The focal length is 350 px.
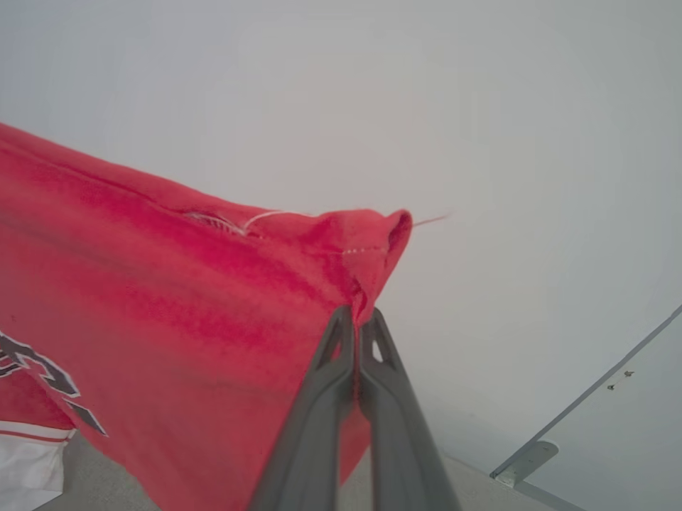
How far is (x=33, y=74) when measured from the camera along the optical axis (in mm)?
490

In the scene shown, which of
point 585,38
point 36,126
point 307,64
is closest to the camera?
point 585,38

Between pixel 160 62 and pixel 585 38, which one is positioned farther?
pixel 160 62

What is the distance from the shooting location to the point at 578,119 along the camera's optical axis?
32.4cm

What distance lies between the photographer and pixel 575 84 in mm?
312

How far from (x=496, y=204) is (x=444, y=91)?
0.450ft

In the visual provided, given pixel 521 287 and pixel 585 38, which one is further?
pixel 521 287

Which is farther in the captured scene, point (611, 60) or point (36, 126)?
point (36, 126)

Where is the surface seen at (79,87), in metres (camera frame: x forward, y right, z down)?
(0.478, -0.357, -0.230)

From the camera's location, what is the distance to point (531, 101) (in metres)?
0.330

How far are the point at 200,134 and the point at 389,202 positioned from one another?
0.858ft

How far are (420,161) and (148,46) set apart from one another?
1.159 feet

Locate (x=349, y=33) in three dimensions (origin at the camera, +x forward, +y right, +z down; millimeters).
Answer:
(351, 9, -225)

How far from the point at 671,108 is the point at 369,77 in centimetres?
28.1

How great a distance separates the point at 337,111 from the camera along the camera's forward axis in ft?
1.291

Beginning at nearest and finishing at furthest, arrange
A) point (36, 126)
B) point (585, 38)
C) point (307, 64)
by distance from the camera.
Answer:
point (585, 38)
point (307, 64)
point (36, 126)

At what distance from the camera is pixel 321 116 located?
15.81 inches

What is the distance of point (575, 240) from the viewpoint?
0.386 meters

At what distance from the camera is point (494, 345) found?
18.47 inches

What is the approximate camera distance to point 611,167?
1.108 ft

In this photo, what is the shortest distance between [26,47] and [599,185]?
74.1cm

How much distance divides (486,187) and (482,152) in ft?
0.131

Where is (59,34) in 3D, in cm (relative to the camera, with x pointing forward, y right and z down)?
(44.5, -36.5, -28.7)
